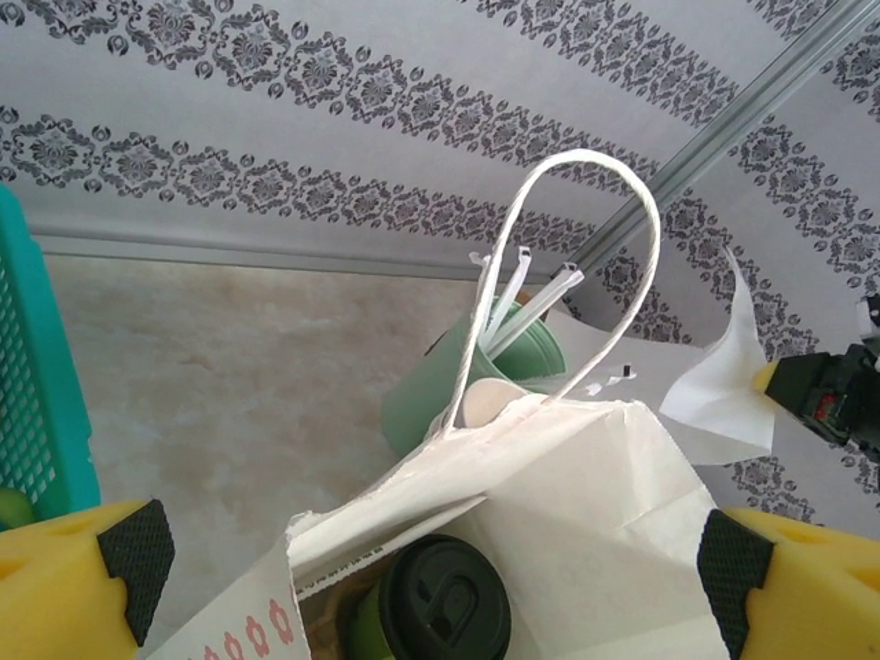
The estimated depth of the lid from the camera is 32.1 cm.
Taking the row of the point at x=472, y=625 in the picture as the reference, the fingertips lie above it.
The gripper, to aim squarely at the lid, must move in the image down.
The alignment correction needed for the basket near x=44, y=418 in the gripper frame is 21.1 cm to the left and 9.6 cm down.
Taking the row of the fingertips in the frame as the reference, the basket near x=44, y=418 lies above it.
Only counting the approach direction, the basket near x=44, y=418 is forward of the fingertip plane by 17.0 cm.
